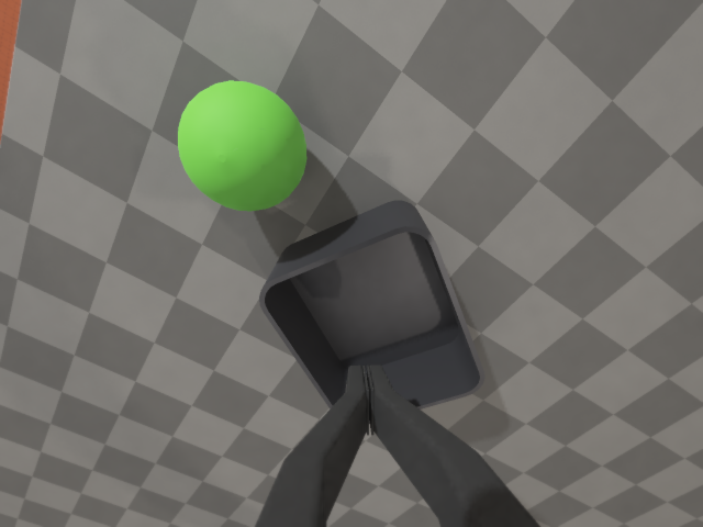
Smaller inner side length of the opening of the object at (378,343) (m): 0.08 m
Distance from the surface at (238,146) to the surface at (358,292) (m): 0.11 m
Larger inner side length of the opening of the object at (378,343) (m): 0.10 m
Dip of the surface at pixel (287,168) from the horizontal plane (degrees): 56 degrees
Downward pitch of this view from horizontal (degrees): 64 degrees
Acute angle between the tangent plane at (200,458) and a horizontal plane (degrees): 0 degrees
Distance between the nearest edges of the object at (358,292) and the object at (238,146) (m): 0.03 m
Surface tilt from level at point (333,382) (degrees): 90 degrees
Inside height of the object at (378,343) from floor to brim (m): 0.04 m
